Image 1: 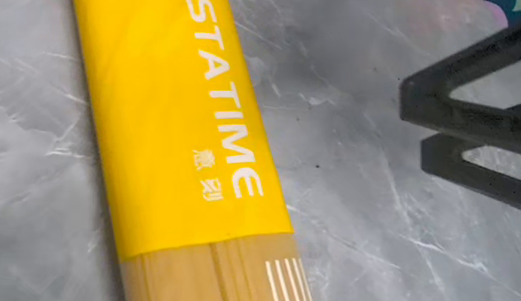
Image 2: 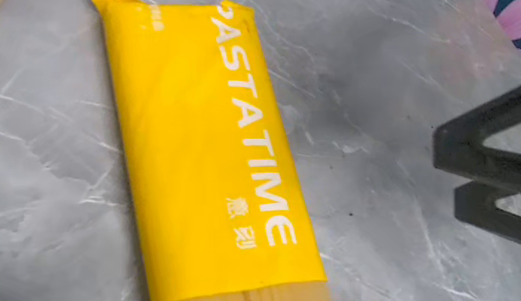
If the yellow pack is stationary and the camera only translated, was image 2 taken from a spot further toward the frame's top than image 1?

yes

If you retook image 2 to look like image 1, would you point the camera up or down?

down

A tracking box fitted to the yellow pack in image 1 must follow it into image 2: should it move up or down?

down

